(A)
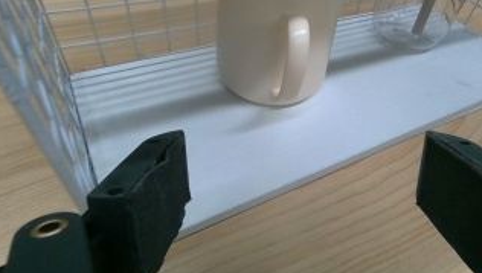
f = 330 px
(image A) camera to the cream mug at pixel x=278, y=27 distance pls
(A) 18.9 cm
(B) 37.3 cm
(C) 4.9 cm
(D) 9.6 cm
(A)

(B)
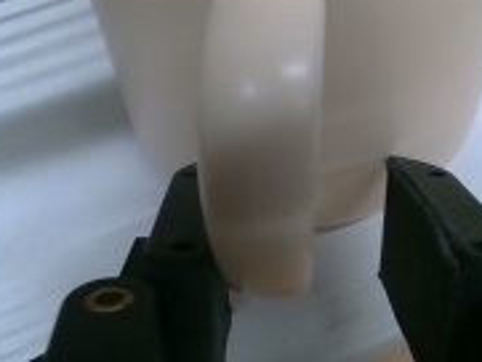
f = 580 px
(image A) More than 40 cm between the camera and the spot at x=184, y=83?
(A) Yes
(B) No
(B)

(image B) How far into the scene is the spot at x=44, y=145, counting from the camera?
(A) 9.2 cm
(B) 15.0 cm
(B)

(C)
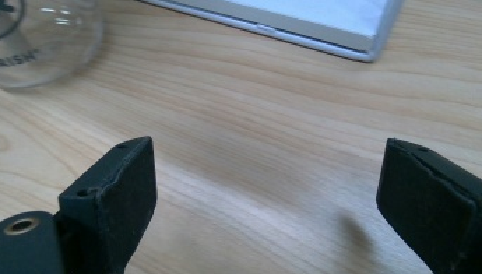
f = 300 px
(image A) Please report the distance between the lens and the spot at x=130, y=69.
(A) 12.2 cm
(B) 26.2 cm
(B)

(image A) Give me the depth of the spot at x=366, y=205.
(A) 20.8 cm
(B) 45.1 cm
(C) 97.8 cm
(A)

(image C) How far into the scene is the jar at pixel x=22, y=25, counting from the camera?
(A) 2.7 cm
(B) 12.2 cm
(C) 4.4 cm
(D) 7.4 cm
(B)

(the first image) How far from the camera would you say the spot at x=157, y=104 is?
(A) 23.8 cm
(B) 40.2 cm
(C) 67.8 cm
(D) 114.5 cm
(A)

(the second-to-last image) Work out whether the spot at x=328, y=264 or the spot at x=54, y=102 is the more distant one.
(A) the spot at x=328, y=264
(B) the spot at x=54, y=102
(B)

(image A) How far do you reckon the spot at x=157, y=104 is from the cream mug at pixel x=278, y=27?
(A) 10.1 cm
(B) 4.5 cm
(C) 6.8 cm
(A)

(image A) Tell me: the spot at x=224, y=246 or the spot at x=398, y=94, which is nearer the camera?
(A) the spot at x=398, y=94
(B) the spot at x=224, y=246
(B)

